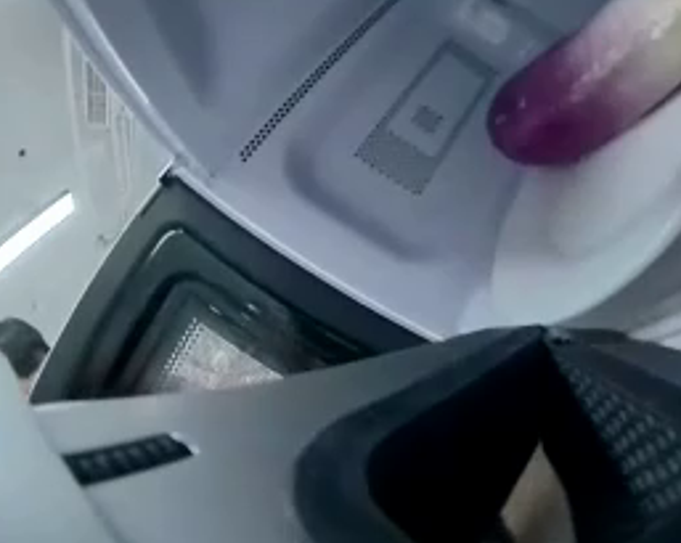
(1) What's the camera depth reading for the spot at [316, 38]?
Solution: ~23 cm.
(2) Of the spot at [406, 144] and the spot at [571, 88], which one is farther from the camera?
Solution: The spot at [406, 144].
(3) depth of the spot at [266, 165]
Solution: ~25 cm.
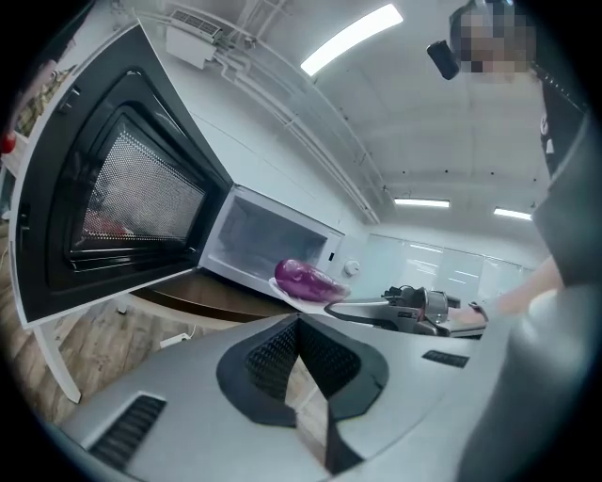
(4) What's the camera depth reading for the spot at [372, 252]?
Solution: ~405 cm.
(5) Of the spot at [360, 144] and the spot at [368, 278], which one is farther from the camera?
Solution: The spot at [368, 278].
(6) depth of the spot at [322, 297]
Solution: ~18 cm.
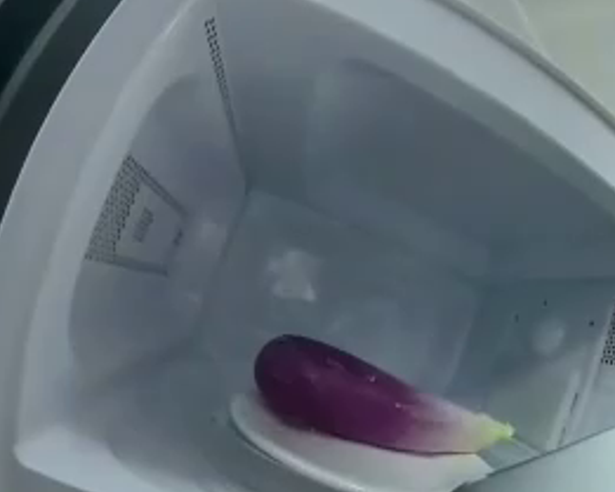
(7) What's the camera depth reading for the spot at [408, 38]?
Solution: ~12 cm.
(8) Of the spot at [170, 67] and the spot at [128, 173], which one is farther from the camera?
Solution: The spot at [128, 173].
(9) depth of the spot at [375, 264]
Solution: ~38 cm.
